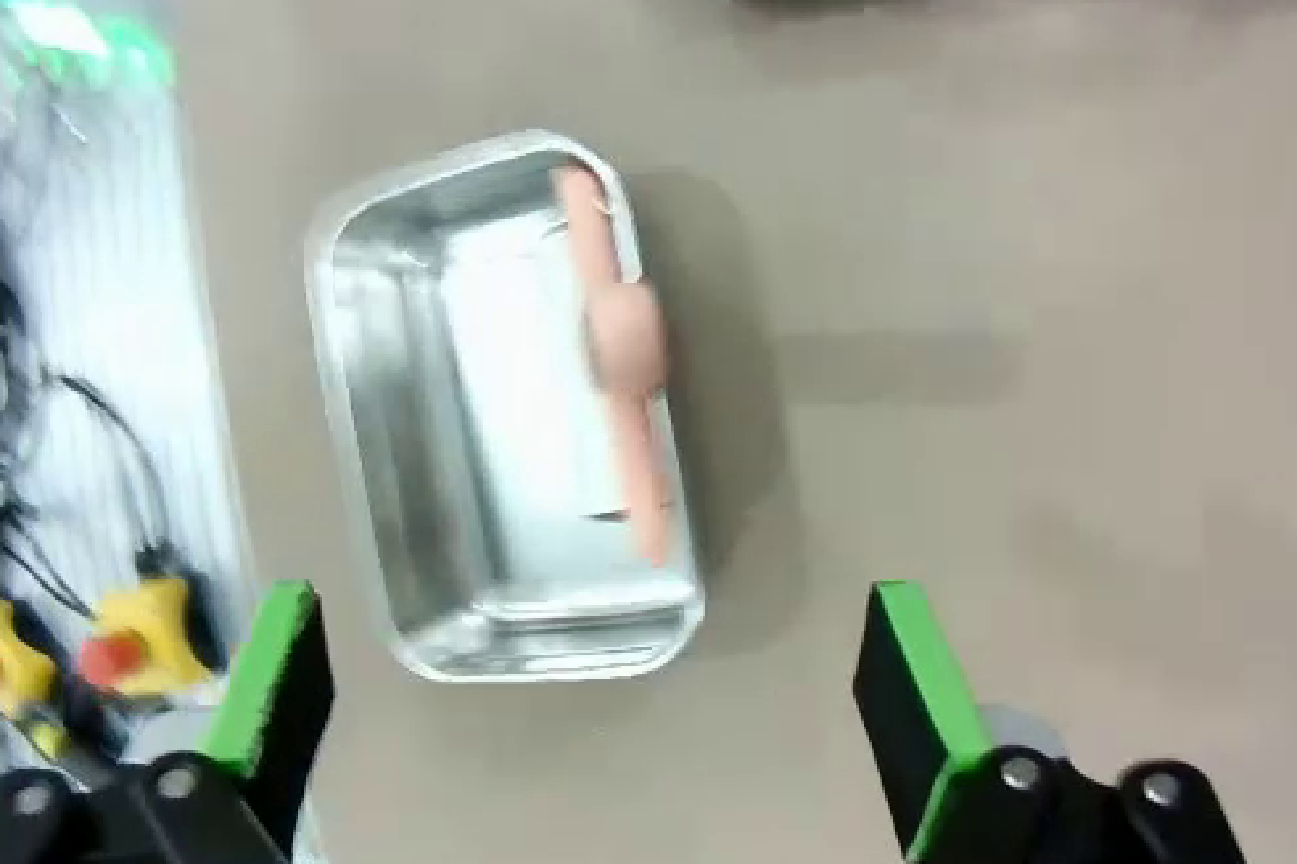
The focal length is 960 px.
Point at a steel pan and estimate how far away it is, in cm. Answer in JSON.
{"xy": [508, 410], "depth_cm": 39.0}
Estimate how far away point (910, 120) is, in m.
0.329
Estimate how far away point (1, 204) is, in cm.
72.5
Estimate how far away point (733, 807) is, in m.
0.359
